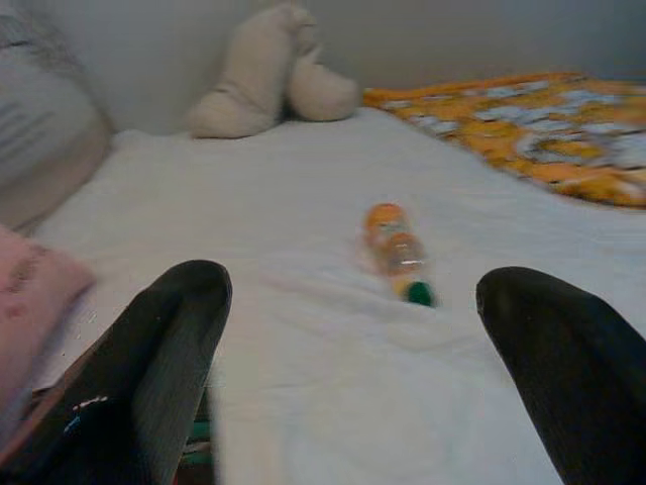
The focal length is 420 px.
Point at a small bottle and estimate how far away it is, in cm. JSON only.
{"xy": [397, 251], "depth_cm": 49.6}
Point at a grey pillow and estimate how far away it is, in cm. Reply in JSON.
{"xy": [39, 132], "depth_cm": 77.2}
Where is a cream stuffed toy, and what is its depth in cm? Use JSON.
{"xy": [267, 72], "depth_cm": 108.6}
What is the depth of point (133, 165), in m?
0.946
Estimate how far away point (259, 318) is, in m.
0.441
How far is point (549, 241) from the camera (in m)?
0.533
